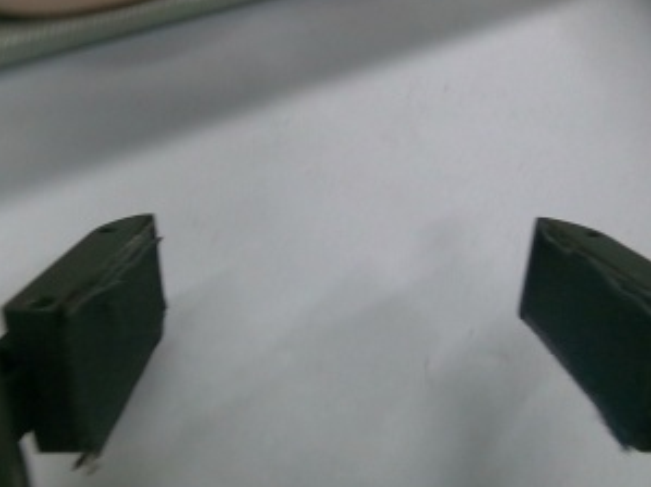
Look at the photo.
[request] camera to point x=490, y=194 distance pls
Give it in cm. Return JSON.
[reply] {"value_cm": 14.7}
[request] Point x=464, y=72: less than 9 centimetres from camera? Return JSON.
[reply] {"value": false}
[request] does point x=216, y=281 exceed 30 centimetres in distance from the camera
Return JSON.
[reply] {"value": false}
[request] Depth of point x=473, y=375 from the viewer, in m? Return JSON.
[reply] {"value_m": 0.118}
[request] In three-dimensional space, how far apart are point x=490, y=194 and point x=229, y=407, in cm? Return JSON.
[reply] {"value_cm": 9.8}
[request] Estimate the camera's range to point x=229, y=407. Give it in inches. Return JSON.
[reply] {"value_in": 4.1}
